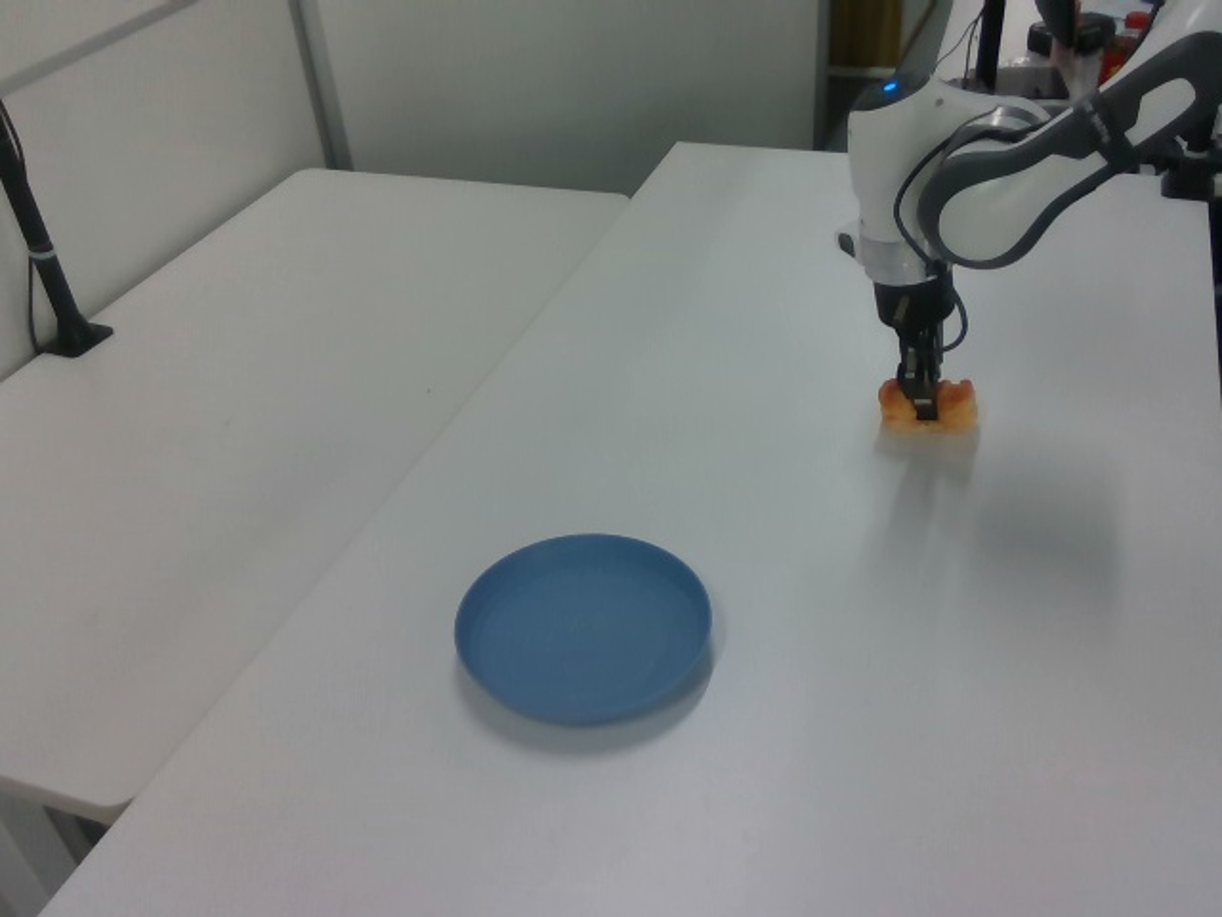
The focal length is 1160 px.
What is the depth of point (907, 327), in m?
1.138
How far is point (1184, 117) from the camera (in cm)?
86.9
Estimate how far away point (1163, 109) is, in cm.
86.7
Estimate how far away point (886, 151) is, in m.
1.026
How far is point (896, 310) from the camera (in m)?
1.132
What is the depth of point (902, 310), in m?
1.129
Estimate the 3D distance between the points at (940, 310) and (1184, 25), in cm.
34.2
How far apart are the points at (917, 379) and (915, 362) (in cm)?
1.8
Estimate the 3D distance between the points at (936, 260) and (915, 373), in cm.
11.5
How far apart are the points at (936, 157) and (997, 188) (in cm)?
12.0
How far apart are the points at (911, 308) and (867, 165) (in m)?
0.155
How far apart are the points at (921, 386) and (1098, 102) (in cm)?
34.5
